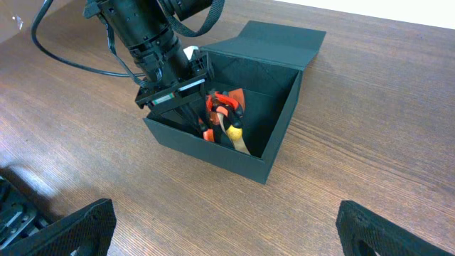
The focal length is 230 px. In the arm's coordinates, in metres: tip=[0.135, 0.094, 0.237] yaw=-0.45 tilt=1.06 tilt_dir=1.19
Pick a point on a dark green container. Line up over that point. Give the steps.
Dark green container: at (261, 60)
Spot straight below the gripper: below the picture
Gap right in the picture ≈ 0.042 m
Gap up in the picture ≈ 0.304 m
Picture right, in the arm's axes = (cos(yaw), sin(yaw)) = (cos(-0.45), sin(-0.45)) = (0.900, -0.435)
Picture up, in the arm's axes = (-sin(yaw), cos(yaw)) = (0.435, 0.900)
Move = gap right · picture right + gap up · picture up = 0.042 · (0.900, -0.435) + 0.304 · (0.435, 0.900) = (0.170, 0.255) m
Target = tip + move = (0.135, 0.094) + (0.170, 0.255) = (0.305, 0.349) m
Distance to move = √(0.170² + 0.255²) = 0.306 m
Lined up before the move (within 0.02 m)? 0.306 ≥ 0.02, so no
